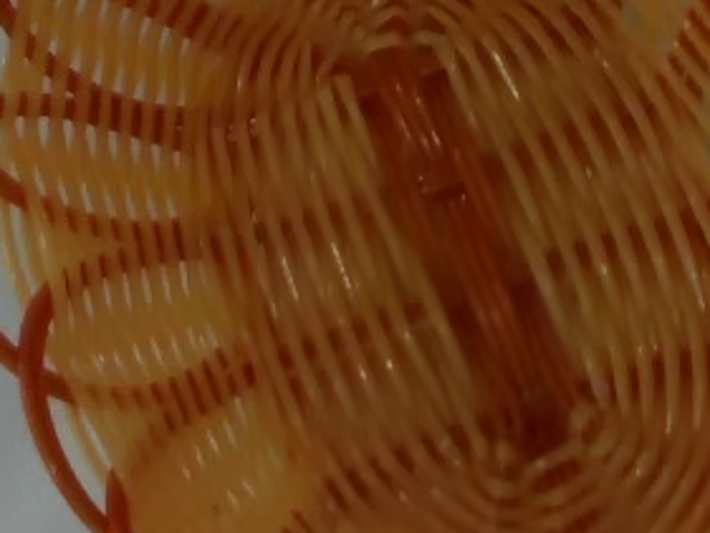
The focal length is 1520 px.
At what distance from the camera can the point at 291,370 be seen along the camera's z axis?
242 millimetres

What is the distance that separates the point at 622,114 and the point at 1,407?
12.1 centimetres

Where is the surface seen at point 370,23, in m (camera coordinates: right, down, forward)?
(0.003, -0.041, 0.261)

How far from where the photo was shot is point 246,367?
0.241 meters

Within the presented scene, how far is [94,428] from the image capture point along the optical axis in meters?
0.220

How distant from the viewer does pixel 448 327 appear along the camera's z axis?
239 millimetres

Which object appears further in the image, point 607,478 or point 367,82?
point 367,82

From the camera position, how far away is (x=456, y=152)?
0.248 meters

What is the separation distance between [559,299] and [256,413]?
0.164 feet

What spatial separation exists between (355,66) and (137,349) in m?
0.062

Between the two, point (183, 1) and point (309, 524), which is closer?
point (309, 524)

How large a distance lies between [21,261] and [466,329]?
6.7 centimetres

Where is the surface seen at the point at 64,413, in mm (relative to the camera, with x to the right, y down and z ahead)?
(-40, 21, 220)

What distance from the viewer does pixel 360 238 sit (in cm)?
24.8

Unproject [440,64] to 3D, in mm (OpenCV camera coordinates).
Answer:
(14, -34, 255)

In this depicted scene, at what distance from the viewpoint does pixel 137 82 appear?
25.9 cm

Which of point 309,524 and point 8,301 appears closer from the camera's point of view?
point 309,524

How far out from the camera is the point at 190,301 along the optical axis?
24.3 cm

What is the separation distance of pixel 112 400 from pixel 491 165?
0.231ft

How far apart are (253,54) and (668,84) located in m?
0.072

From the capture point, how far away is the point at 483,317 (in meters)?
0.238
